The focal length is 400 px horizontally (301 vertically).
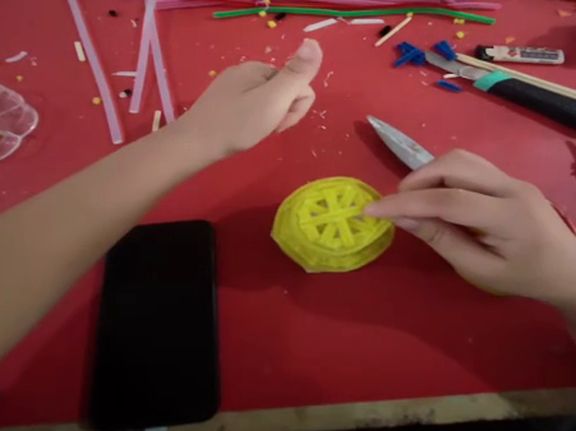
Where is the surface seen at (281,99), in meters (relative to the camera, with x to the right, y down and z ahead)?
(-0.004, -0.092, 0.231)

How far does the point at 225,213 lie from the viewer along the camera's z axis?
0.327 meters

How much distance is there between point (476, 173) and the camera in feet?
0.695

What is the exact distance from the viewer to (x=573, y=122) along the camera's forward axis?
328 millimetres

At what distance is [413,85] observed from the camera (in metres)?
0.345

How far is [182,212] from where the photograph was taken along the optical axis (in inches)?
12.79

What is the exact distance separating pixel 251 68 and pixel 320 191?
0.369 ft

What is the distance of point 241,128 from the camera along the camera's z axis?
0.775 feet

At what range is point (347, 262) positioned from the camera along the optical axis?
25.8cm

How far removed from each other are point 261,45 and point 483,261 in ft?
1.024

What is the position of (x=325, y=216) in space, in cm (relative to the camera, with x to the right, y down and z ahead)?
(2.1, 0.0, 23.4)

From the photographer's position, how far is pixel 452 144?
33.5 centimetres

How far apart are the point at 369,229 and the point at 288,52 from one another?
253 mm

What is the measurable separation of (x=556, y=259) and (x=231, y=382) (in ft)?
0.743

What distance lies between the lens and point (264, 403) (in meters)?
0.306

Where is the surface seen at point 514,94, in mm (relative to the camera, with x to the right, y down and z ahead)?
(209, -145, 335)

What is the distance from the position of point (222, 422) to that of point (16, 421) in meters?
0.130
